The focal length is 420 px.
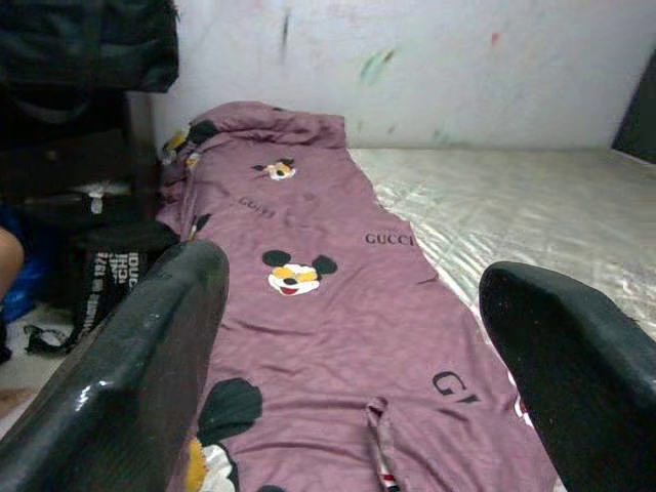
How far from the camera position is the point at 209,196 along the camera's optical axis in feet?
3.235

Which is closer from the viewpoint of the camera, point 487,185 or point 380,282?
point 380,282

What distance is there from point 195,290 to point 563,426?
0.229 ft

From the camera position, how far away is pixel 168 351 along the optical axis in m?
0.065

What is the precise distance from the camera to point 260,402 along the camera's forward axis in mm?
514

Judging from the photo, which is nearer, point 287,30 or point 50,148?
point 50,148

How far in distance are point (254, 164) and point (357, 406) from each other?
0.802m

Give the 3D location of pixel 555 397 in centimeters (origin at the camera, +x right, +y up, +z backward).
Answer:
(4.0, -2.7, -7.4)

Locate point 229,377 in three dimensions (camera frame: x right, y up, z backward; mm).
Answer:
(-135, -178, -554)

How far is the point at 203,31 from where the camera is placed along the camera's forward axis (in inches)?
46.81

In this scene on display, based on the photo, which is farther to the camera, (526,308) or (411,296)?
(411,296)

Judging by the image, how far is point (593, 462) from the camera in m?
0.065

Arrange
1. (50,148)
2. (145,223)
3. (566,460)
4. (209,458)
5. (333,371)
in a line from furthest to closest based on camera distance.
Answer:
1. (145,223)
2. (50,148)
3. (333,371)
4. (209,458)
5. (566,460)

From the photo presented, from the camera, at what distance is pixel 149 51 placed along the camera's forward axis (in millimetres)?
852

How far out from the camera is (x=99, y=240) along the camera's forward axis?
0.968 meters

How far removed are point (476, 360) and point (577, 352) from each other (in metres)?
0.578

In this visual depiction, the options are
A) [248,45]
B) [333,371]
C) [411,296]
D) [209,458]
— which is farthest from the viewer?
[248,45]

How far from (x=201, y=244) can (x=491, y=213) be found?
3.612 ft

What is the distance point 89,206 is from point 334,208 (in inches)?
22.88

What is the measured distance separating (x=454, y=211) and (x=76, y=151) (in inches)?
35.55

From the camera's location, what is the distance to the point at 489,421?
0.454 metres

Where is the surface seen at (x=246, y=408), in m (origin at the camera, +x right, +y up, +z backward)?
(-0.103, -0.201, -0.507)

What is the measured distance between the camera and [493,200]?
1175 millimetres
